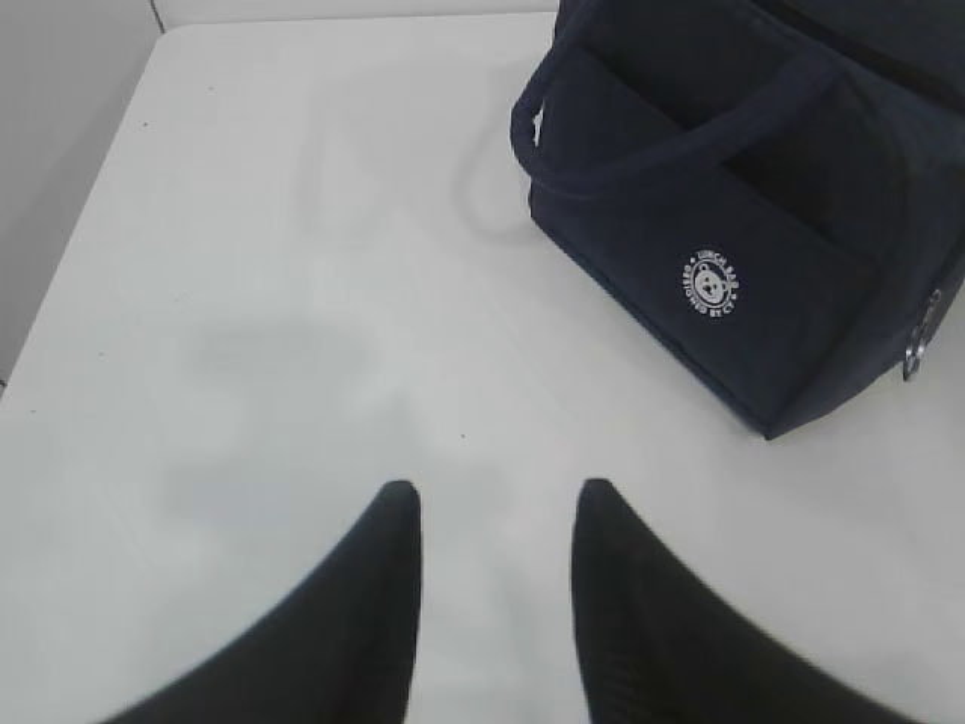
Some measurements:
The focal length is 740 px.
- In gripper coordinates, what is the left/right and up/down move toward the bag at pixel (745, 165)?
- The in-plane displacement from the gripper axis to the bag at pixel (745, 165) amounts to 4.3 inches right and 1.2 inches up.
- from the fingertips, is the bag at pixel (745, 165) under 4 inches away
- Nope.
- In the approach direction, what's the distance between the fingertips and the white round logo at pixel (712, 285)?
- The approach-axis offset between the TCP and the white round logo at pixel (712, 285) is 10.0 inches.
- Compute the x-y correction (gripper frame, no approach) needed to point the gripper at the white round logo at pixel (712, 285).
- Aligning the claw with the white round logo at pixel (712, 285) in gripper coordinates takes 4.3 inches right and 1.3 inches down.
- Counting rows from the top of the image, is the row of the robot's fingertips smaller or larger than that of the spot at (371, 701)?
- The row number is smaller for the robot's fingertips.
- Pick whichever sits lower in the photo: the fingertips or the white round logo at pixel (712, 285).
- In the photo, the fingertips appear lower than the white round logo at pixel (712, 285).
